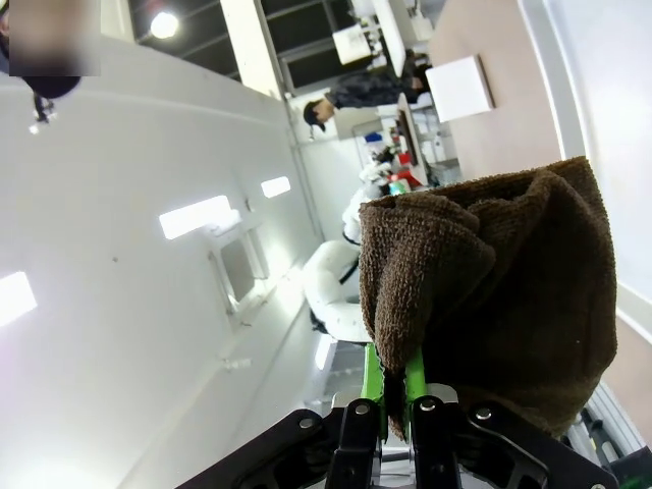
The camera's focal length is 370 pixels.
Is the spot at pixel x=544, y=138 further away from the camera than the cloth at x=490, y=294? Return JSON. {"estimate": true}
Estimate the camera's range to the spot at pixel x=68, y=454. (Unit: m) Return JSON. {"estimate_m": 1.260}
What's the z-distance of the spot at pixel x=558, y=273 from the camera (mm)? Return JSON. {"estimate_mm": 124}
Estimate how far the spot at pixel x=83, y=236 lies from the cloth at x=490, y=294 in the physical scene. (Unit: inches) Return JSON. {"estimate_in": 81.8}
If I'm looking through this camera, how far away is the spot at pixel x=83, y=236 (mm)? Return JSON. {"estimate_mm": 1712}
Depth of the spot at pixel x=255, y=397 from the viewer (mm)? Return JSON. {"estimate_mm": 3046}
